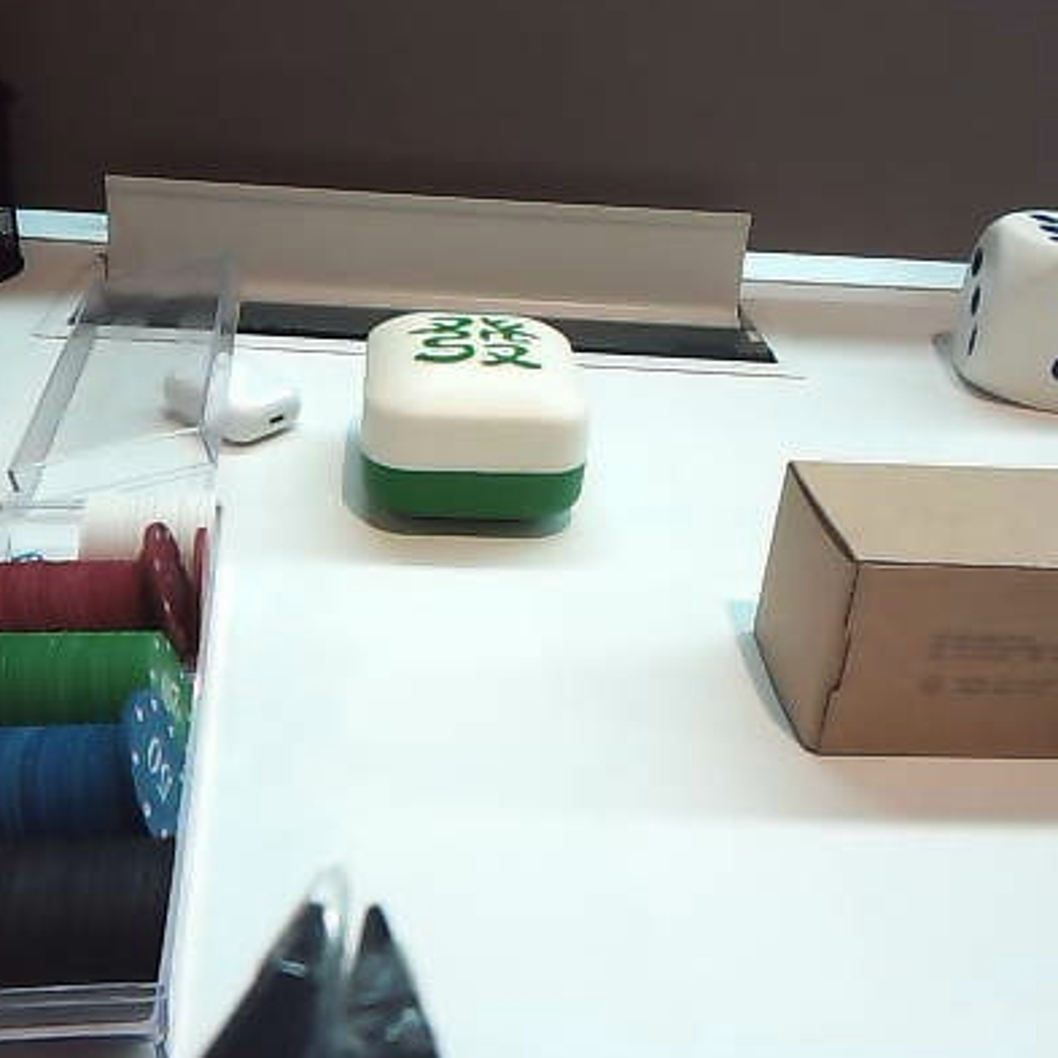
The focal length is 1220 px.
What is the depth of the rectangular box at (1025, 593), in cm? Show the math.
True size ≈ 9.0 cm
Endpoints: (1022, 756), (1028, 468)
Size in the image = √((1028 − 1022)² + (756 − 468)²) = 288 px
Depth = focal length × true size / size in the image = 1220 × 9.0 / 288 = 38.1 cm
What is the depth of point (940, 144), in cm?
71.5
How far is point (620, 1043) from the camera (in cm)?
27.5
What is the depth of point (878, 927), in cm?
30.9
